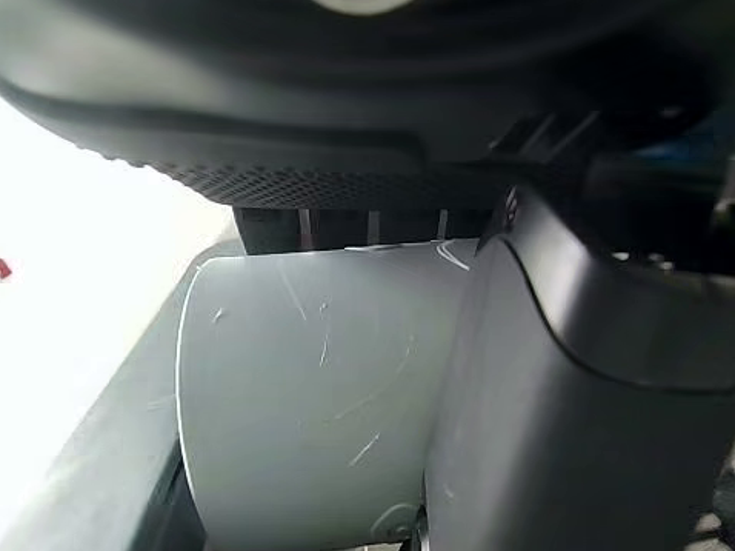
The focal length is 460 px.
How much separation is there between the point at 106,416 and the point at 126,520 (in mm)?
26

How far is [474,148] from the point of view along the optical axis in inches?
2.26

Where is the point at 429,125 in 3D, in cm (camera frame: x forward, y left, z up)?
(5.5, -0.7, 1.7)

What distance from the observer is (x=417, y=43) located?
1.85 inches

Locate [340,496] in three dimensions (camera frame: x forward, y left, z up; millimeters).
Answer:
(74, 4, -36)

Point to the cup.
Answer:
[309, 390]

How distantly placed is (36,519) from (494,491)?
7.6cm

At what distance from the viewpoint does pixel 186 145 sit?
0.196 ft

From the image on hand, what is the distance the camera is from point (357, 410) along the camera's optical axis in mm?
72

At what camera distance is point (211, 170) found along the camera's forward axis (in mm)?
72

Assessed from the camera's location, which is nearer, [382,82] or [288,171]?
[382,82]

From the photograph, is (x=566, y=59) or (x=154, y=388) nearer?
(x=566, y=59)

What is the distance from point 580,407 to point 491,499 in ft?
0.06

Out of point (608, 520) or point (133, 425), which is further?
point (133, 425)

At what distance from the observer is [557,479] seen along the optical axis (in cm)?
5.4

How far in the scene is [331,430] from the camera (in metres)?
0.07

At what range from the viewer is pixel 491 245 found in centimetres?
6.4

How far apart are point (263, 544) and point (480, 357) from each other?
5.2 centimetres
